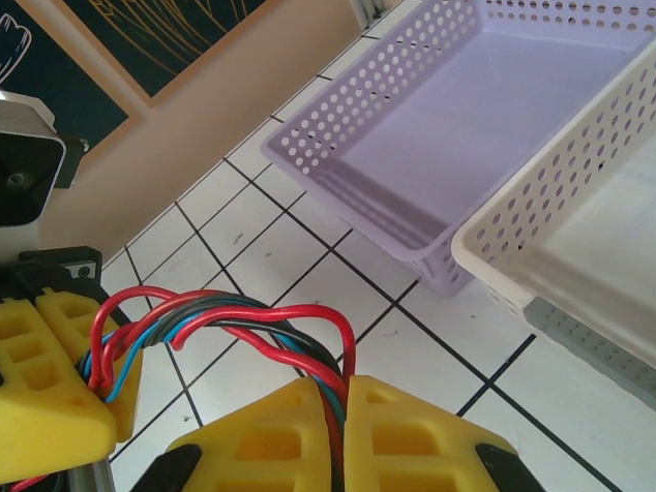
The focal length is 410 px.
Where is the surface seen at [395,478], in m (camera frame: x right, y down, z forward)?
(0.010, 0.033, 0.057)

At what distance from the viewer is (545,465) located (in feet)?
0.784

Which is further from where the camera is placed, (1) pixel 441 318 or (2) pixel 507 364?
(1) pixel 441 318

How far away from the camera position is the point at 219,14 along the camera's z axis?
0.617m

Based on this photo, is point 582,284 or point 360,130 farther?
point 360,130

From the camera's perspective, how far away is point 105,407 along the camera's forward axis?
0.131 meters

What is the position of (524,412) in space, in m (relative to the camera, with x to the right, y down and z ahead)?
(0.126, 0.108, 0.260)

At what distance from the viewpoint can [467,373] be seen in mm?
290

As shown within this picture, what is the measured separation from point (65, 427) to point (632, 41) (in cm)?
51.1

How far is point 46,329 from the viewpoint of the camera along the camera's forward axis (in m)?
0.143

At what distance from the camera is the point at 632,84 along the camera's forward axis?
11.11 inches

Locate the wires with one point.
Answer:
[224, 314]

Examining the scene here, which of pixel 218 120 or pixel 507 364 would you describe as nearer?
pixel 507 364

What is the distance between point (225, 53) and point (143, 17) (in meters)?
0.123

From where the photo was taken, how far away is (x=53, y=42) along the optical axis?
0.524 meters

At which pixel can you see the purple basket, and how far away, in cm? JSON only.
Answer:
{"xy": [464, 113], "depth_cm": 44.5}

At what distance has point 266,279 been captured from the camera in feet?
1.437

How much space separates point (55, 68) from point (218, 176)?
24.7 cm

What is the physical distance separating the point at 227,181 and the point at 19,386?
19.33 inches
